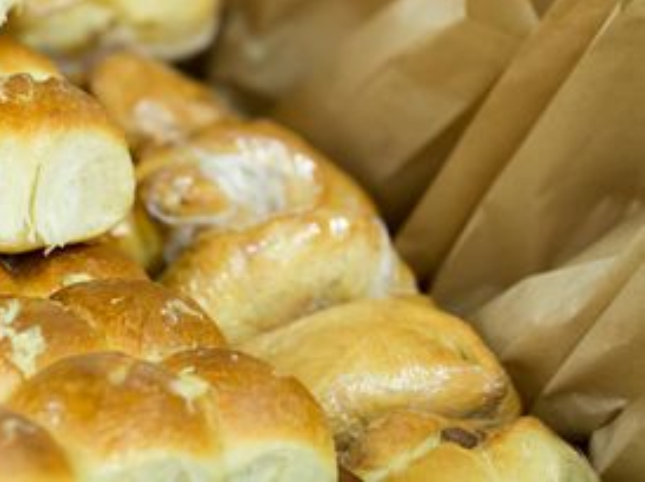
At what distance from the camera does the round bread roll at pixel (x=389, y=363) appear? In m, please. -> 0.793 m.
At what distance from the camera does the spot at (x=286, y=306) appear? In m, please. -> 0.860 m.
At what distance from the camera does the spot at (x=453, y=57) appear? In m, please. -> 0.934 m.
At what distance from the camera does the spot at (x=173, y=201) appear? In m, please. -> 0.895 m.
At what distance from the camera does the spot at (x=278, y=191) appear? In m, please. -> 0.912 m.
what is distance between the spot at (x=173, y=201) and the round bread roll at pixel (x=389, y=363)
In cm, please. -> 13.6 cm.
